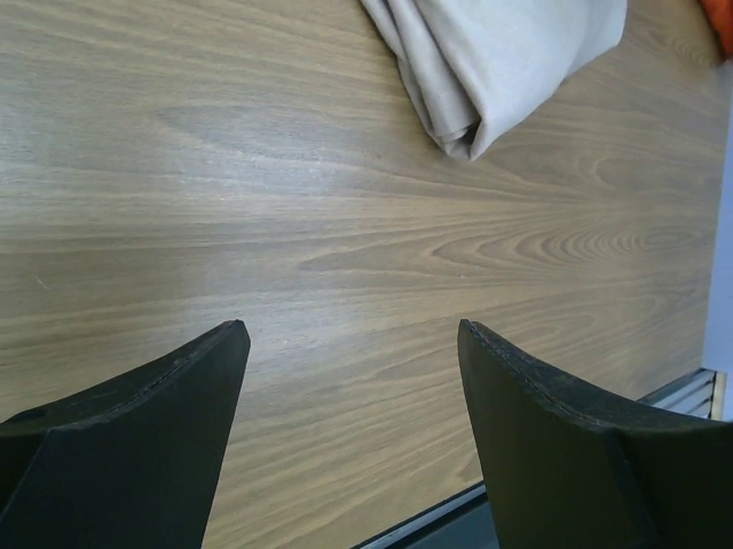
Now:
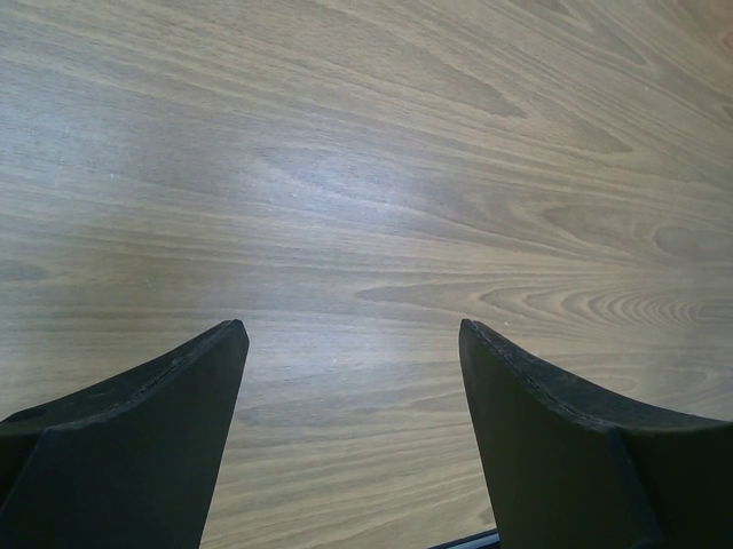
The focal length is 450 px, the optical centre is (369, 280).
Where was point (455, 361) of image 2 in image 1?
[415, 324]
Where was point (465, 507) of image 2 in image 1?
[444, 469]
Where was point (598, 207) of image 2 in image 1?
[540, 145]
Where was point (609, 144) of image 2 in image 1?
hidden
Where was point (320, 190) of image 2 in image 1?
[239, 153]
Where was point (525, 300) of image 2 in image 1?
[478, 250]
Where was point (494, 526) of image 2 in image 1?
[475, 483]
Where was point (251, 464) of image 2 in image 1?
hidden
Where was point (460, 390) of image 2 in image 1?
[425, 353]
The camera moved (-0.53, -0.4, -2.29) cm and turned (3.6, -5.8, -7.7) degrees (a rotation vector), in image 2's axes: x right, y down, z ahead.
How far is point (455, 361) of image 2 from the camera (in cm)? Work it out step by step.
Same point in image 1: (415, 324)
Lens distortion: small
With the camera's turn undone = (415, 324) rotated by (-3.6, 5.8, 7.7) degrees = (454, 363)
Disparity in y = 363 − 361 = 2 px, too small to triangulate
Depth ≈ 30.6 cm
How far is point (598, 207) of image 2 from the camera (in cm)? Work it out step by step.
Same point in image 1: (540, 145)
Lens distortion: small
With the camera's turn undone = (540, 145) rotated by (-3.6, 5.8, 7.7) degrees = (607, 197)
Disparity in y = 197 − 207 = -10 px
Pixels from centre = 197 − 280 = -83 px
Depth = (focal length × move down − pixels from centre × move ahead) ÷ disparity = (450 × (-0.4) − (-83) × (-2.29)) ÷ (-10) = (-180 − 190.07) ÷ (-10) = -370.07 ÷ (-10) = 37.0 cm
